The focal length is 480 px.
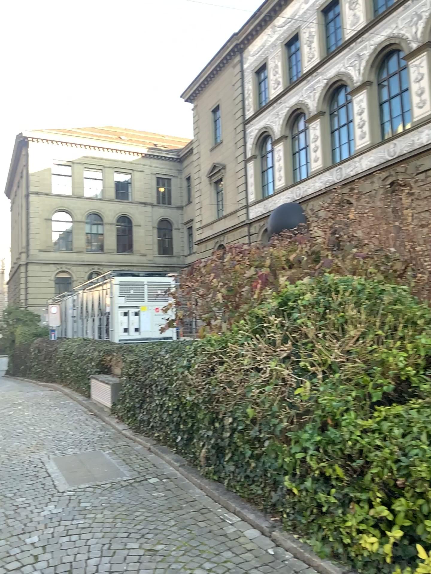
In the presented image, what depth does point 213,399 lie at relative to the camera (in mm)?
4969

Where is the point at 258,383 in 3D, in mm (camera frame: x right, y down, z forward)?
(385, 908, 4219)

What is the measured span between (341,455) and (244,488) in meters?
1.31

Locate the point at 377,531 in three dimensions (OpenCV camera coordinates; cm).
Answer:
(98, 151, 288)

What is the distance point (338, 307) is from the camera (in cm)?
400

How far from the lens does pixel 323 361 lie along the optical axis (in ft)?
12.5

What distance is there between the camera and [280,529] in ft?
11.8

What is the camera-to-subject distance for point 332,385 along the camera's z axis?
3539 millimetres

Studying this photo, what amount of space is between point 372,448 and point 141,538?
6.26ft

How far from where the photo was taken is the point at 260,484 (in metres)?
3.97

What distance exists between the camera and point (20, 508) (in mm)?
4277

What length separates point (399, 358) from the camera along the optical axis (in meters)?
3.36

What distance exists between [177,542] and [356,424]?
1.62 meters

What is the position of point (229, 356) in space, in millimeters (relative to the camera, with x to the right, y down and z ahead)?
(143, 751, 4727)

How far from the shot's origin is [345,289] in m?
4.12
